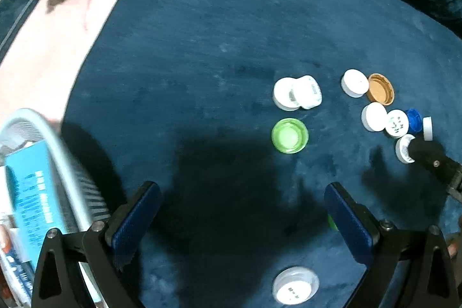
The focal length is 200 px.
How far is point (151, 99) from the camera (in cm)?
17.5
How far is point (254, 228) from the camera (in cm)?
14.6
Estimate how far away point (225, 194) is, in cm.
15.4
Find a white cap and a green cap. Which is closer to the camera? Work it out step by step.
White cap: pixel (295, 286), depth ≈ 12.0 cm
Green cap: pixel (289, 136), depth ≈ 16.0 cm
Compare the depths: 12.0 < 16.0
Closer: white cap
